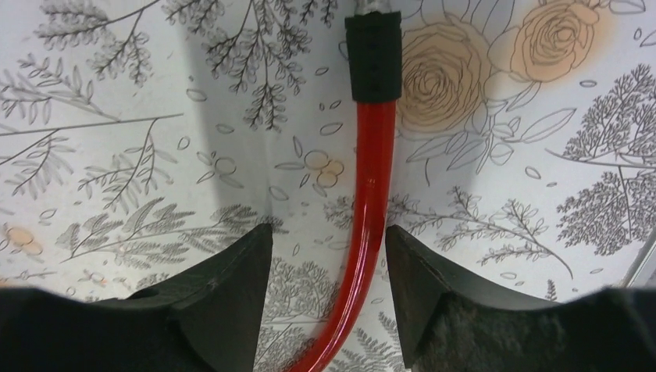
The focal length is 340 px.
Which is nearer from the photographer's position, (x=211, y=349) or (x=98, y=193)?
(x=211, y=349)

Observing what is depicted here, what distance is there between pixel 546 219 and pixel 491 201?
0.097 feet

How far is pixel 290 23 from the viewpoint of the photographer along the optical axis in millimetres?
109

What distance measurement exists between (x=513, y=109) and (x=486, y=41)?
28 millimetres

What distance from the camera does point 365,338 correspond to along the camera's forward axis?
194 mm

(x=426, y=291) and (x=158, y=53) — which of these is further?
(x=158, y=53)

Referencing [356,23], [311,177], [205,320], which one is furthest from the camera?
[311,177]

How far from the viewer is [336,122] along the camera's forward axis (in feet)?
0.415

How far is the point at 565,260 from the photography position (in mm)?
163

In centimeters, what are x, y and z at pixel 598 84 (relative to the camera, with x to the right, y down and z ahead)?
(9.7, -3.6, 11.9)

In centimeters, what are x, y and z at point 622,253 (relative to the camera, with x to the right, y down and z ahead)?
(14.2, 3.3, 16.0)

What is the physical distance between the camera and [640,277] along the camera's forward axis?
169 millimetres

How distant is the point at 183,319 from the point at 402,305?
75mm

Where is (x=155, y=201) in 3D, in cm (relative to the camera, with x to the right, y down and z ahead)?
(-7.4, 0.7, 14.4)

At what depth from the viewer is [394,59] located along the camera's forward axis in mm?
107

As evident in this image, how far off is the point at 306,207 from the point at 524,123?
9.2 cm

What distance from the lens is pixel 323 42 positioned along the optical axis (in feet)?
0.368

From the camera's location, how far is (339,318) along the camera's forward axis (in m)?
0.175

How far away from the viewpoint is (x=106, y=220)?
14.9 centimetres

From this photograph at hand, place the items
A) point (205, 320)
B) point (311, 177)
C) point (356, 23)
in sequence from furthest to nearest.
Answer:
point (311, 177)
point (356, 23)
point (205, 320)

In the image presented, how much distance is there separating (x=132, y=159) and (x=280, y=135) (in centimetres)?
6.1

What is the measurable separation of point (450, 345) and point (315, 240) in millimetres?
93
